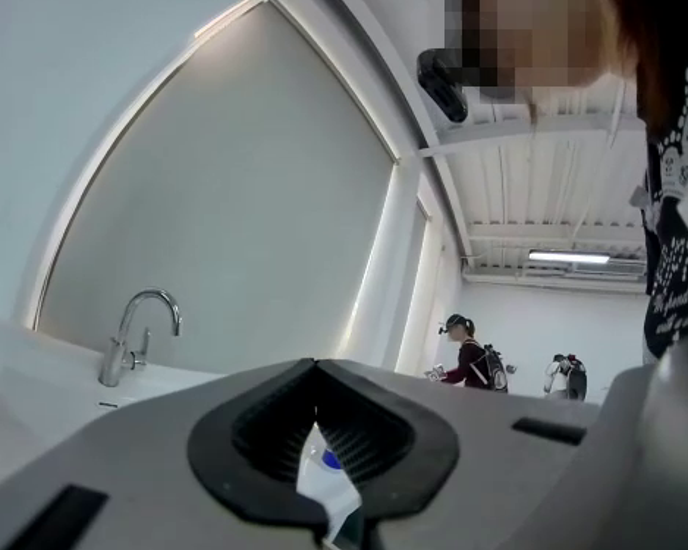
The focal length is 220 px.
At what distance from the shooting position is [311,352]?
1234 millimetres

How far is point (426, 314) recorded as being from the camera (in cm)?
242.1

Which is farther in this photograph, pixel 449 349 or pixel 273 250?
pixel 449 349

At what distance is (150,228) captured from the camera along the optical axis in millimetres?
526

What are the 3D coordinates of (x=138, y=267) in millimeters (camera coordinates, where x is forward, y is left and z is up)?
(510, 623, 10)

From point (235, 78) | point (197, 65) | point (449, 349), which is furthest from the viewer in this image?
point (449, 349)

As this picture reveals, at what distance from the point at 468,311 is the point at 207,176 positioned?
4.46 meters

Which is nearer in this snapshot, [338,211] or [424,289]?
[338,211]

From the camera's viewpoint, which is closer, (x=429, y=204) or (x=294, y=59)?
(x=294, y=59)

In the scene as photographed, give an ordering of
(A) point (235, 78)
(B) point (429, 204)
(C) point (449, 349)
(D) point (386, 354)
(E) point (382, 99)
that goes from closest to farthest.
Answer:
(A) point (235, 78), (E) point (382, 99), (D) point (386, 354), (B) point (429, 204), (C) point (449, 349)

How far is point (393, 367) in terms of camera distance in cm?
225.6

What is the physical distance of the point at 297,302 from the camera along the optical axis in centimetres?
109.2

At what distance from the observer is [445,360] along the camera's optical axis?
3.31 m

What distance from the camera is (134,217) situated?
480mm

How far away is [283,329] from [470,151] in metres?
2.29

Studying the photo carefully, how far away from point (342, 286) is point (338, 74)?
55.46 inches

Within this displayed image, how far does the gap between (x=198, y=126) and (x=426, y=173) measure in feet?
6.49

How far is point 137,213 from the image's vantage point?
1.592 ft

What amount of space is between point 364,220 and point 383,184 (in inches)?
17.36

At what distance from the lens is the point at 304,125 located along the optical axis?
0.98 metres

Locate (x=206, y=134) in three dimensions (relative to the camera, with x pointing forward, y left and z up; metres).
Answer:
(0.614, 0.489, 0.511)

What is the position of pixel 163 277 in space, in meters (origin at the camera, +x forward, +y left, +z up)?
(0.578, 0.577, -0.020)

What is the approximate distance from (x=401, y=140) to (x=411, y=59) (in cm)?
63.2
